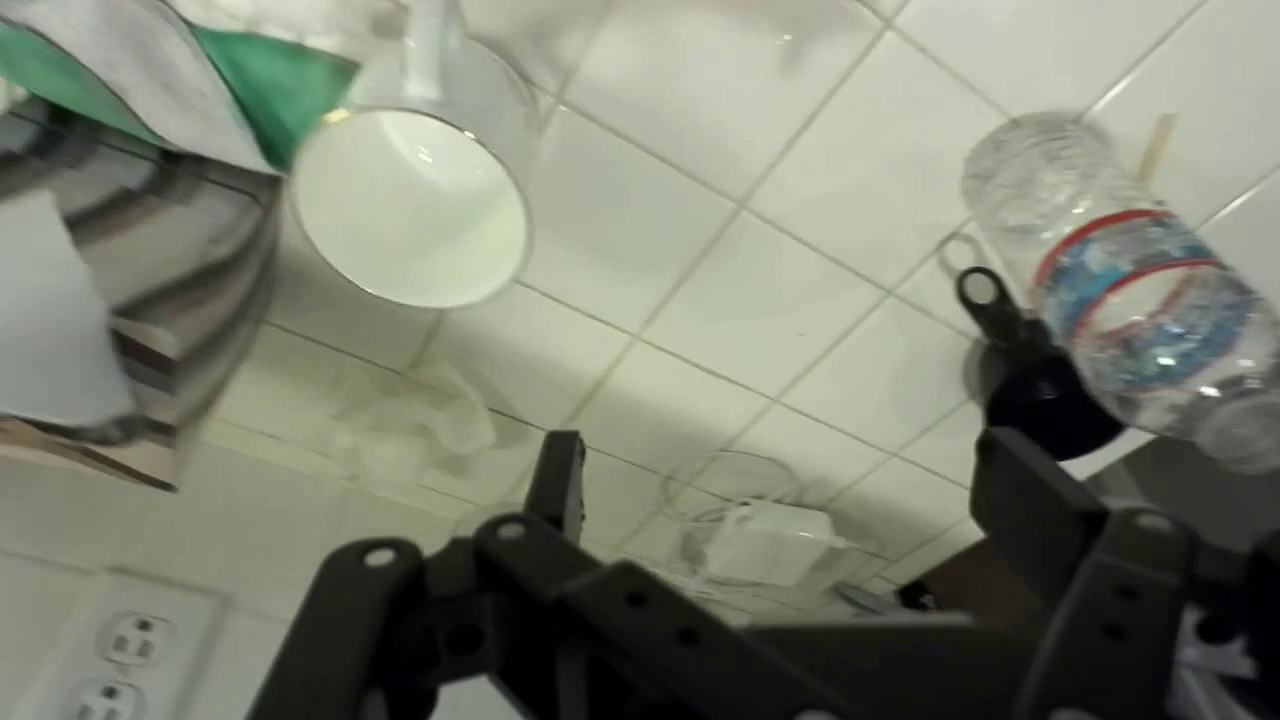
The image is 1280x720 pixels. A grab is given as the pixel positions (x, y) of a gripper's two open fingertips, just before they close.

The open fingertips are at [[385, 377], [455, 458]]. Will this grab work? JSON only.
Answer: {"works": true}

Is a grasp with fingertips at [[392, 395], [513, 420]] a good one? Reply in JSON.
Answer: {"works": false, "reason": "finger_hits_object"}

